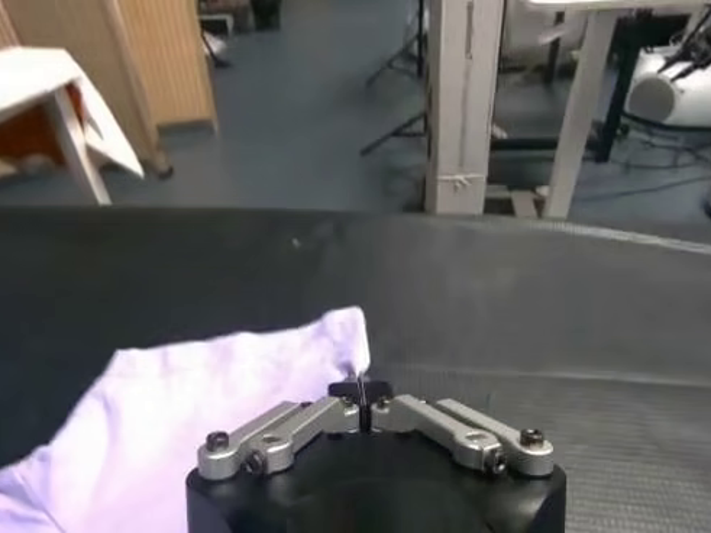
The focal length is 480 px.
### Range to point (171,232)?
~38.2 centimetres.

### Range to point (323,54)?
~363.7 centimetres.

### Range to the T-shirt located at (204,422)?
~25.9 centimetres.

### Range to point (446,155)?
~107.8 centimetres.

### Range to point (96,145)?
~103.6 centimetres.

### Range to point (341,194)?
~200.0 centimetres.

